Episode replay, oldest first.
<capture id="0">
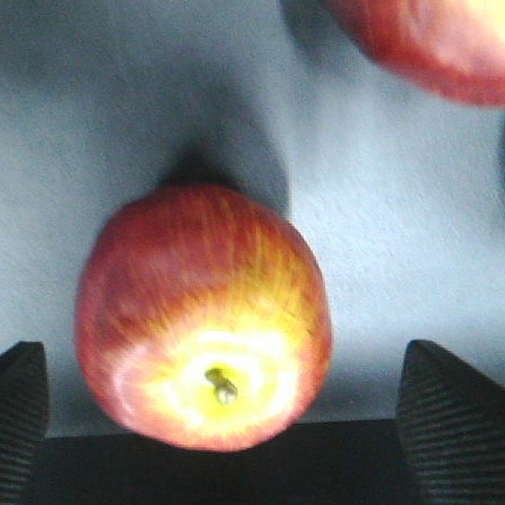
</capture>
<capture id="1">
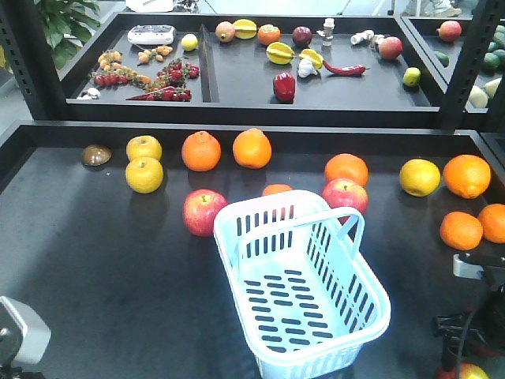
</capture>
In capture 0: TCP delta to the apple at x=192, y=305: left 0.8 cm, up 0.8 cm, forward 2.0 cm
